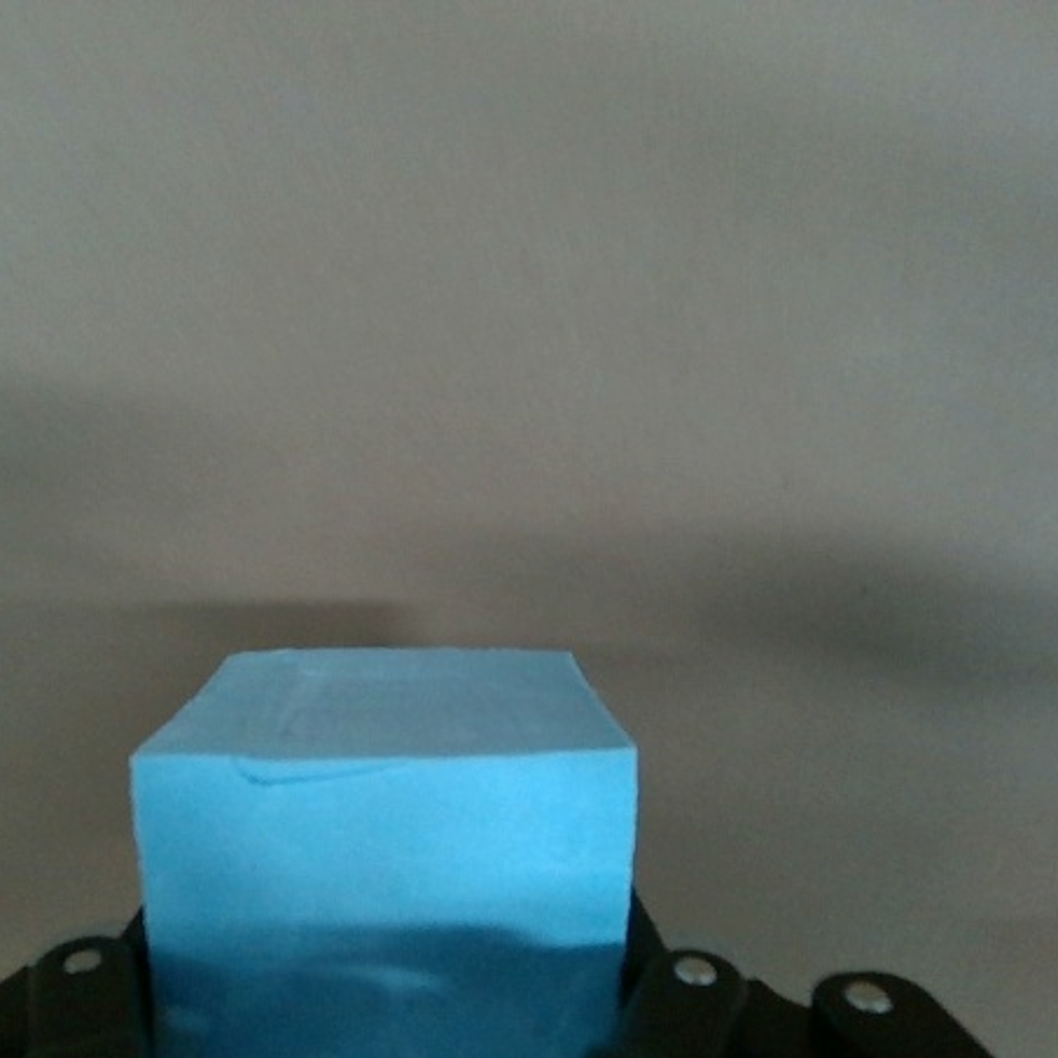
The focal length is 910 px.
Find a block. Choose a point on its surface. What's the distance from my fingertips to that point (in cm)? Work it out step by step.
Where the fingertips would meet: at (405, 912), depth ≈ 16.4 cm
Block: at (386, 834), depth ≈ 11.1 cm
Forward = object depth - fingertip depth = 11.1 - 16.4 = -5.3 cm
Right of the fingertips ≈ 0.1 cm
Down from the fingertips ≈ -3.0 cm
Total distance = sqrt(forward^2 + right^2 + down^2) = sqrt((-5.3)^2 + 0.1^2 + (-3.0)^2) = 6.1 cm
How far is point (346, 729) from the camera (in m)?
0.122
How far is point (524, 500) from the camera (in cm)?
20.9
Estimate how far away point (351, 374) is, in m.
0.198
